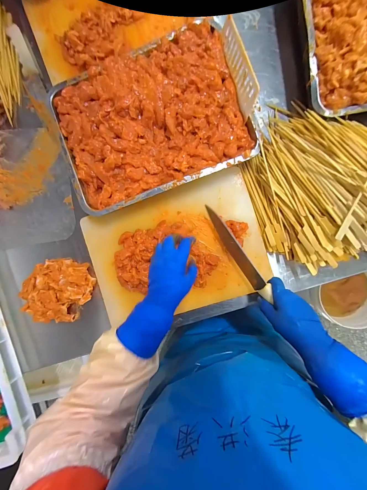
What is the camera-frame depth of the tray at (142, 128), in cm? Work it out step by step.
Edges: (66, 152), (255, 77)
Actual span parallel to the image plane ≈ 42.9 cm
Span in pixels = √((255 - 66)² + (152 - 77)²) = 203 px
Focal length ≈ 210 px
Distance from the camera = focal length · actual span / span in pixels = 210 · 42.9 / 203 = 44.4 cm
